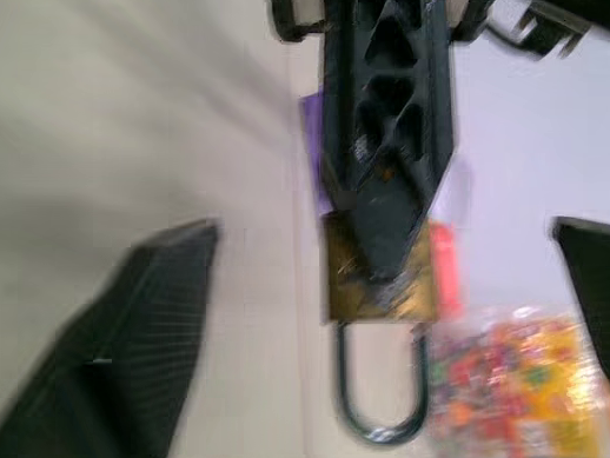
**Question:** Could you estimate how far pixel (280, 112) is from the camera (millimetres)? Roughly is fine.
**Answer:** 356

**Question:** Tell me the distance from the viewpoint to pixel (439, 40). [millimetres] Roughly is fine.
**Answer:** 96

**Question:** So how far away from us is pixel (247, 120) in this picture (millimetres)? Roughly is fine.
**Answer:** 312

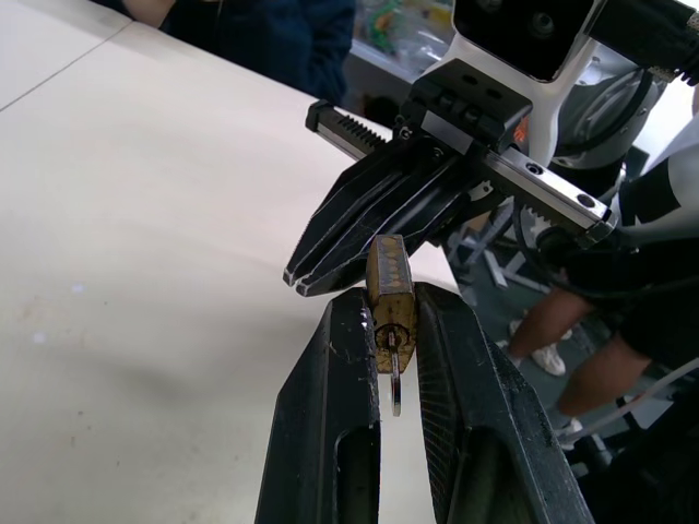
**Question:** Could you estimate how far pixel (37, 357) is from the camera (millimetres)? Roughly is fine.
**Answer:** 182

**Question:** Tell me the distance from the viewpoint to pixel (57, 318). [millimetres] Roughly is fine.
**Answer:** 199

**Question:** So how far away from us is pixel (480, 382) in this picture (millimetres)? Roughly is fine.
**Answer:** 64

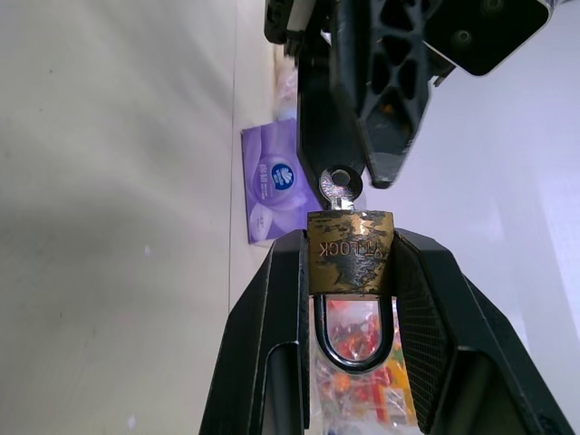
**Question:** Could you estimate how far pixel (144, 146) is from the camera (millimetres)? Roughly is fine.
**Answer:** 235

**Question:** Tell me the distance from the viewpoint to pixel (343, 183). [millimetres] Roughly is fine.
**Answer:** 106

**Question:** So how far away from us is pixel (232, 167) in this picture (millimetres)? Roughly is fine.
**Answer:** 365

